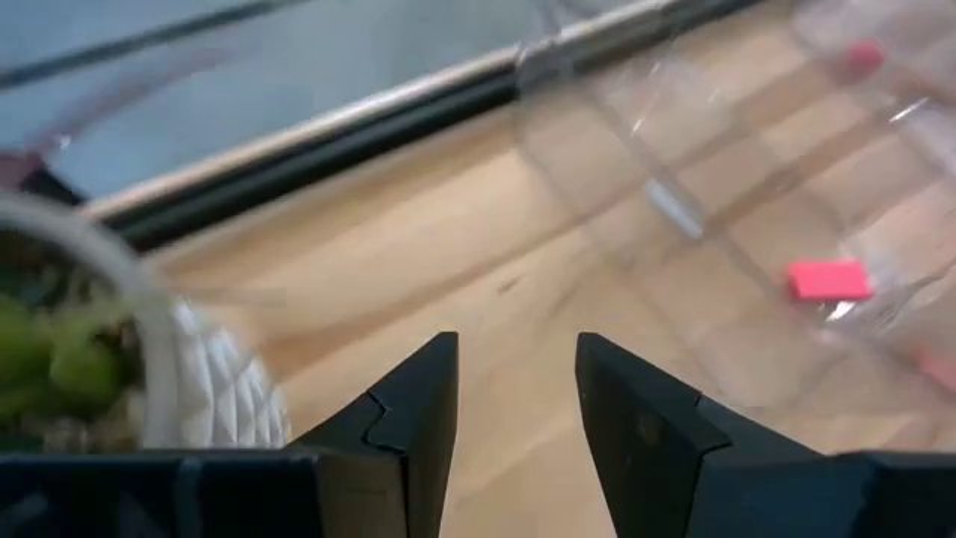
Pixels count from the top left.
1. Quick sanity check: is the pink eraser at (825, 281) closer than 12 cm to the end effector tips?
No.
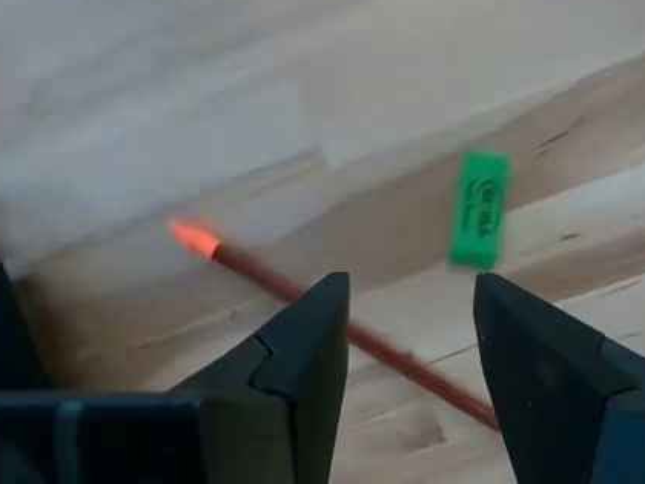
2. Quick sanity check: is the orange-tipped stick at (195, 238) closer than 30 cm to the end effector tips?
Yes.
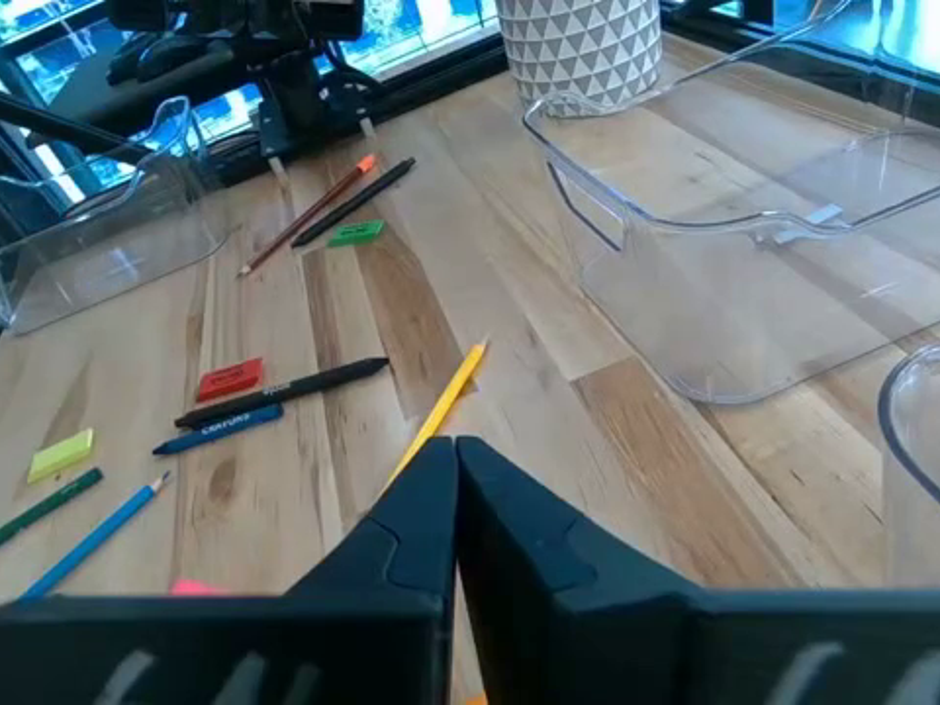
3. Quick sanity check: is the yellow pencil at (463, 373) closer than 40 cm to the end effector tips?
Yes.
